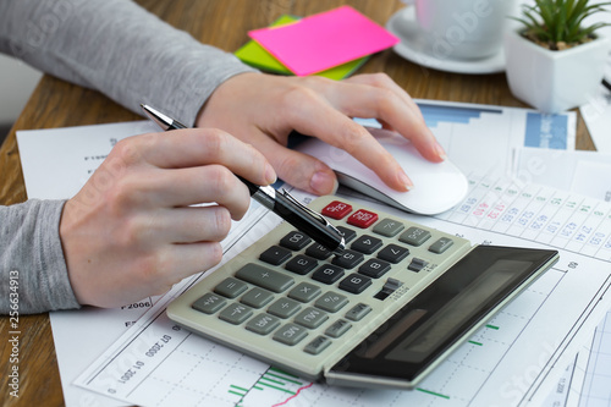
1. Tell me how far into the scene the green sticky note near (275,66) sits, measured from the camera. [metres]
0.810 metres.
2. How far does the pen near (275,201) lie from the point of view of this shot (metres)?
0.596 metres.
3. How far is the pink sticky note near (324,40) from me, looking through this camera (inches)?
32.8 inches.
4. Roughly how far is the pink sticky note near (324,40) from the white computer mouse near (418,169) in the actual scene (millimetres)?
198 millimetres.
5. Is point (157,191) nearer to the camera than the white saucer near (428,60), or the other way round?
Point (157,191).
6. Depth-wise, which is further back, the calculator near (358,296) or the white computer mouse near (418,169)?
The white computer mouse.
